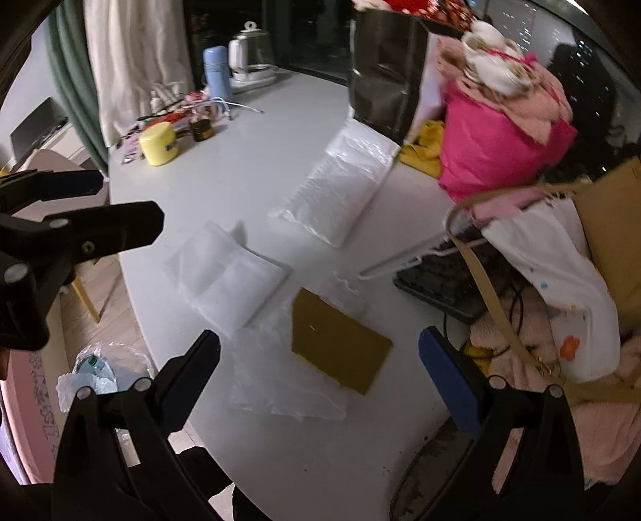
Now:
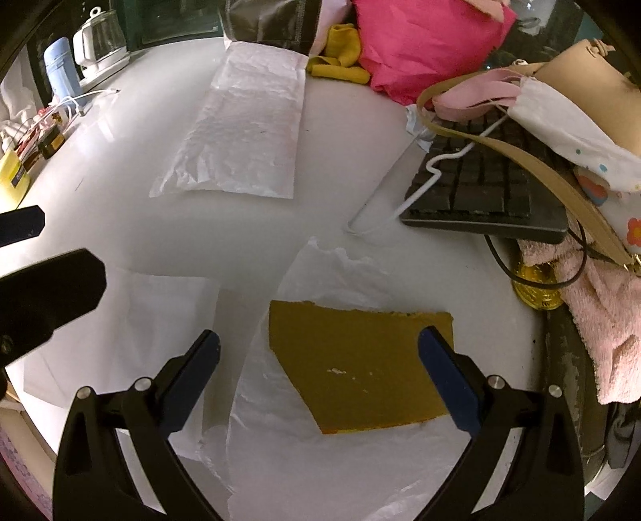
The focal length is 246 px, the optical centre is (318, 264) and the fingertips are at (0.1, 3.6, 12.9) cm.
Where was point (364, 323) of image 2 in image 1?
[335, 315]
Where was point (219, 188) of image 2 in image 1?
[304, 227]
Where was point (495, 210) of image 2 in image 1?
[437, 292]
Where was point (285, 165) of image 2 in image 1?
[342, 229]
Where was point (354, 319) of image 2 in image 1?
[334, 312]
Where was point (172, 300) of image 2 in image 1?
[260, 269]
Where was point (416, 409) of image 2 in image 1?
[338, 370]
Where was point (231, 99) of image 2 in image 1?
[335, 168]
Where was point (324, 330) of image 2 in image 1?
[316, 308]
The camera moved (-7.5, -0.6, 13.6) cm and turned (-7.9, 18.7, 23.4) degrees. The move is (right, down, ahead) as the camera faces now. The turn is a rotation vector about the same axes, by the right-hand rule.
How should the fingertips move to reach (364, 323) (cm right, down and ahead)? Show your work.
Match in image 1: (335, 315)
Lens distortion: small
Corrected for the turn = (335, 315) rotated by (7.9, -18.7, -23.4) degrees = (268, 287)
Shift in x = 268 - 364 = -96 px
Pixels from centre = 268 - 318 = -50 px
Depth = (focal length * move right - pixels from centre * move ahead) / shift = (246 * (-7.5) - (-50) * 13.6) / (-96) = (-1845 - (-680)) / (-96) = -1165 / (-96) = 12.1 cm
Right of the camera ≈ 2.4 cm
Down from the camera ≈ 3.0 cm
From the fingertips = (right, down, depth) - fingertips = (2.4, 3.0, 12.1) - (0.1, 3.6, 12.9) = (2.3, -0.6, -0.8) cm
Between the fingers? maybe
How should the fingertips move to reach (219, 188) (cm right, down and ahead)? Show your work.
Match in image 1: (304, 227)
Lens distortion: too large to triangulate
Estimated depth ≈ 15.1 cm
Right of the camera ≈ -6.7 cm
Down from the camera ≈ -5.2 cm
From the fingertips = (right, down, depth) - fingertips = (-6.7, -5.2, 15.1) - (0.1, 3.6, 12.9) = (-6.8, -8.8, 2.2) cm
Between the fingers? no
